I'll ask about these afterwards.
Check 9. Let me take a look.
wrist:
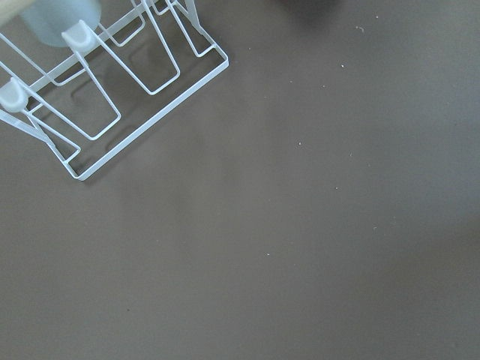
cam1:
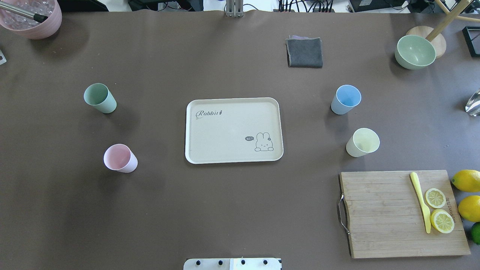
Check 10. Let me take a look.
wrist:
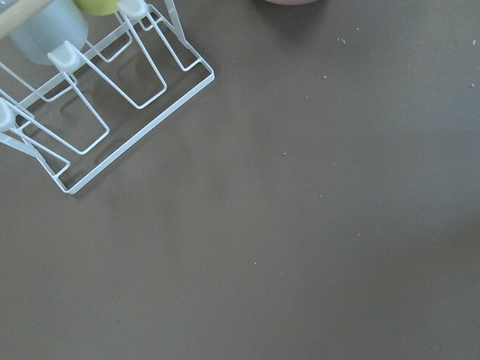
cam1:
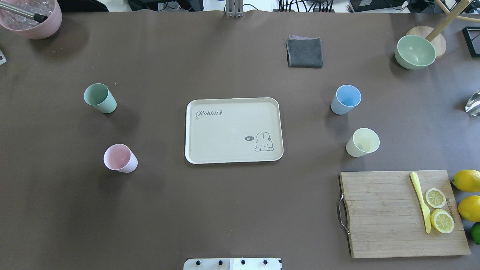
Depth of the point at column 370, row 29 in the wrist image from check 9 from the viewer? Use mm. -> Roughly 428 millimetres
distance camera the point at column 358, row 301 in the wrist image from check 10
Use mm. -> Roughly 383 millimetres
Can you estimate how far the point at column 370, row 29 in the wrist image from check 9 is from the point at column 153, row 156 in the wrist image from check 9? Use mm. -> Roughly 306 millimetres
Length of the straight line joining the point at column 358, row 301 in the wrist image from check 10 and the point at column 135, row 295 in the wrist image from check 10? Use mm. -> Roughly 247 millimetres
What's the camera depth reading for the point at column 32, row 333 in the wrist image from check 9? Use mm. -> Roughly 378 millimetres
